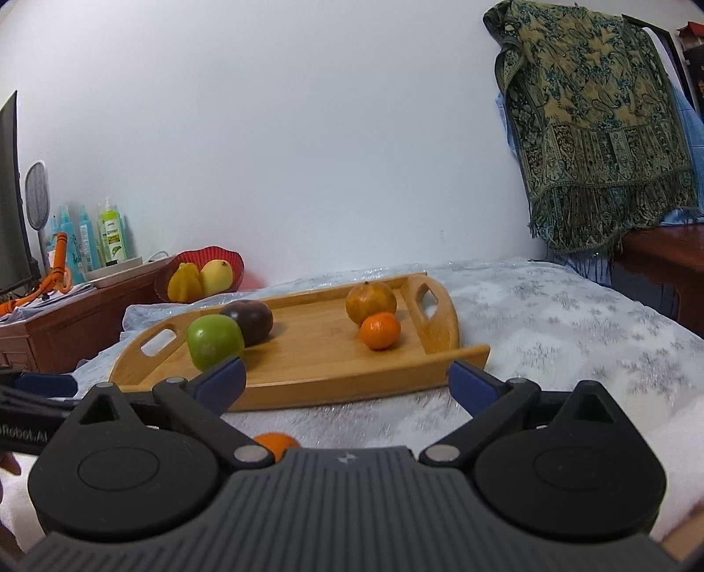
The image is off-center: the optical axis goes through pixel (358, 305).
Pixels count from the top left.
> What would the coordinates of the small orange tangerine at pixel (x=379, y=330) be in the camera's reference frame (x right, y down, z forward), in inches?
(1.1, 1.7, 11.1)
